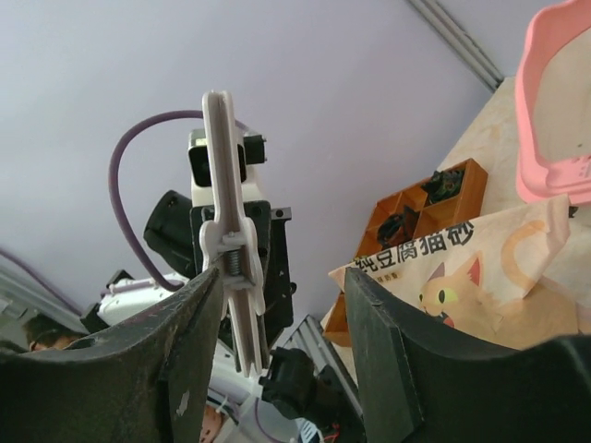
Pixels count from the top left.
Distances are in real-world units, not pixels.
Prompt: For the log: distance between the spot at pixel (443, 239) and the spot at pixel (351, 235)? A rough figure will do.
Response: 49 centimetres.

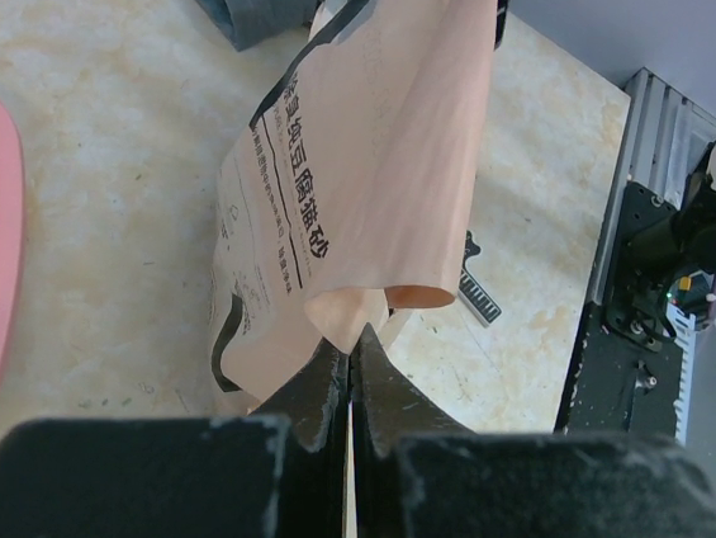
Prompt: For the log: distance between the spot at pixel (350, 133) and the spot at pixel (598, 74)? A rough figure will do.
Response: 61 centimetres.

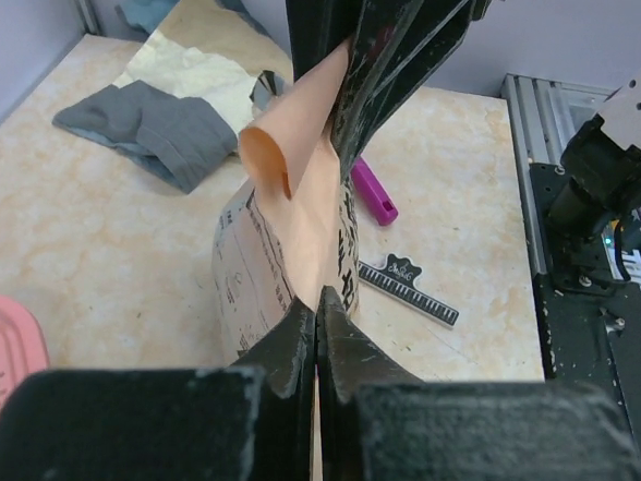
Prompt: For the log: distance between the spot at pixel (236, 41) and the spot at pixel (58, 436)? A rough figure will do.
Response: 69 centimetres.

